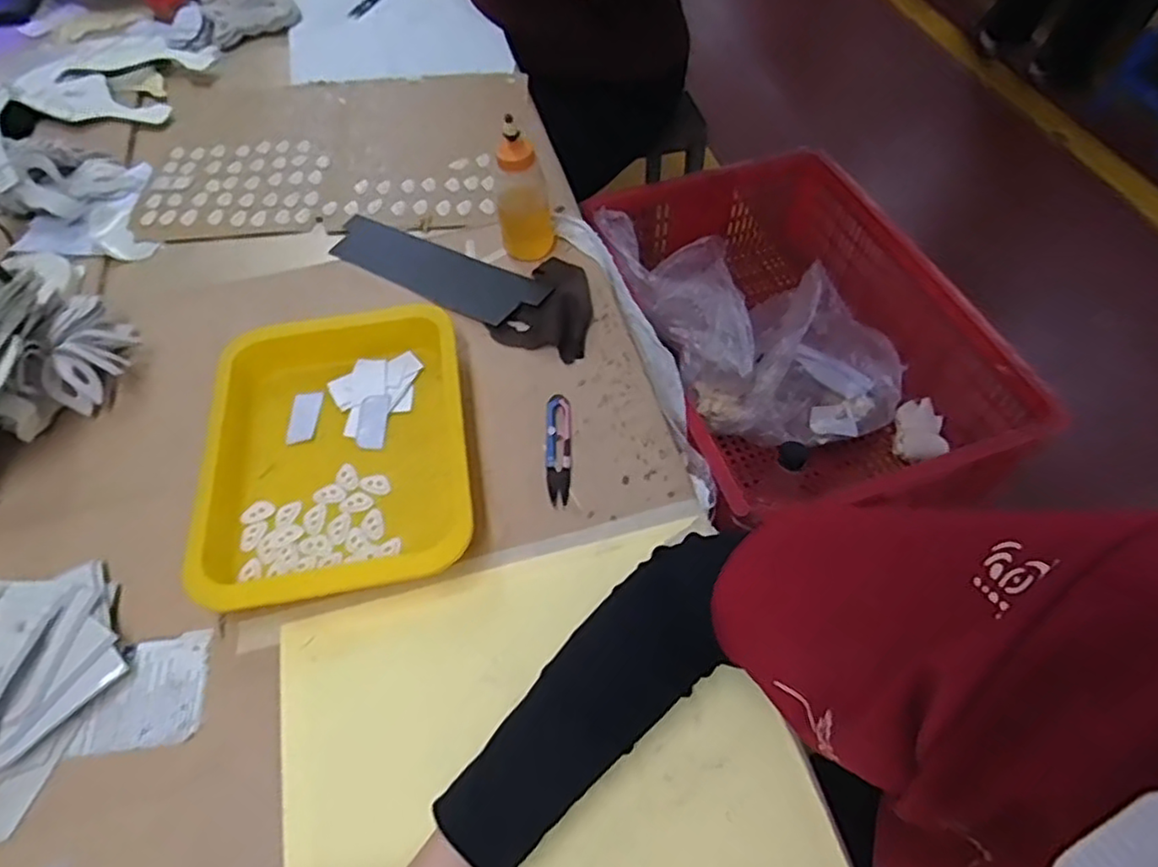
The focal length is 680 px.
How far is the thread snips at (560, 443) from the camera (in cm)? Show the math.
Edges: (556, 394), (556, 506)
True size ≈ 9.2 cm
Apparent size = 506 − 394 = 112 px
Depth = focal length × true size / apparent size = 680 × 9.2 / 112 = 55.9 cm
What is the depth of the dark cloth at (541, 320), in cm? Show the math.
Edges: (486, 326), (583, 356)
True size ≈ 9.6 cm
Apparent size = √((583 − 486)² + (356 − 326)²) = 102 px
Depth = focal length × true size / apparent size = 680 × 9.6 / 102 = 64.0 cm
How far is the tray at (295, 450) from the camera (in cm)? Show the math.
Edges: (330, 316), (330, 596)
True size ≈ 22.3 cm
Apparent size = 596 − 316 = 280 px
Depth = focal length × true size / apparent size = 680 × 22.3 / 280 = 54.2 cm
